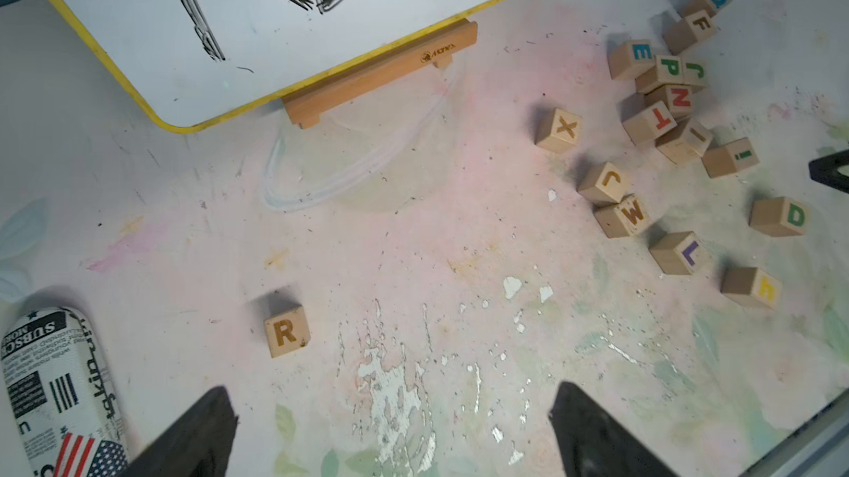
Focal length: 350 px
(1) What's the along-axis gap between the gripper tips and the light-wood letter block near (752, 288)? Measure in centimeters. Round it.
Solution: around 20 cm
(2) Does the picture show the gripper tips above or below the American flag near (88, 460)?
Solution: above
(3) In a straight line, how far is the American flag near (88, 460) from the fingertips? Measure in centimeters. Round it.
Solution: around 31 cm
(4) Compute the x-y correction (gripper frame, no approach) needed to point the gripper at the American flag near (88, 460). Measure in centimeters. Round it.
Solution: left: 23 cm, down: 20 cm
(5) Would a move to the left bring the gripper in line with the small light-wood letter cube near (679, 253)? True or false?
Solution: false
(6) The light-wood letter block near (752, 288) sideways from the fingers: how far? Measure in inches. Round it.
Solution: right: 14 in
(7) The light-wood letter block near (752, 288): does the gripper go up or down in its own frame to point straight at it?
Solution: down
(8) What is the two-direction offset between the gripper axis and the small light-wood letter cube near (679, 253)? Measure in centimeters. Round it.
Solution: right: 28 cm, down: 12 cm
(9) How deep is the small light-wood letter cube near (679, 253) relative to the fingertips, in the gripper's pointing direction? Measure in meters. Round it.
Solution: around 0.21 m
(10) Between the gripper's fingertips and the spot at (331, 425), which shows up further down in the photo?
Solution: the spot at (331, 425)
